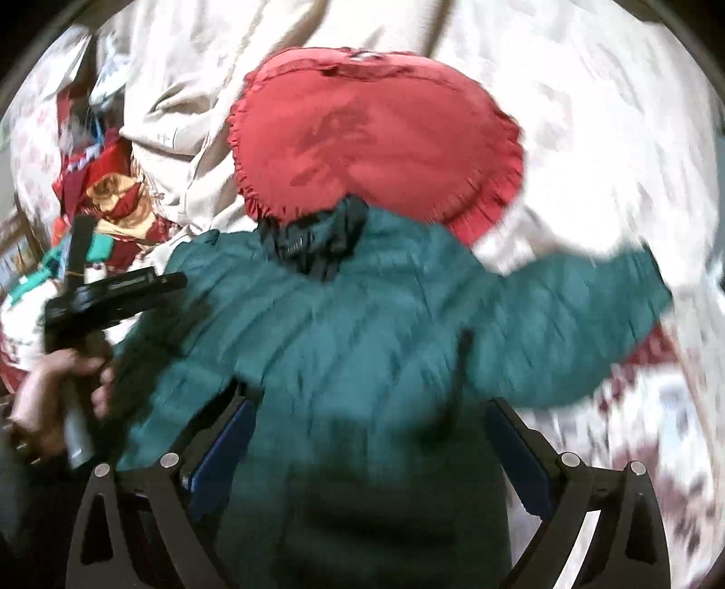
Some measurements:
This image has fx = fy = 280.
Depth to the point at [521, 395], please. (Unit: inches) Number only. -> 8.9
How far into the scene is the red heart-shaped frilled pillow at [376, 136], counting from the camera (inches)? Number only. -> 11.3
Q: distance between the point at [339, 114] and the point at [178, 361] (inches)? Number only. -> 13.4
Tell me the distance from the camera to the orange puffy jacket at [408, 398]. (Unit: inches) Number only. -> not in this picture
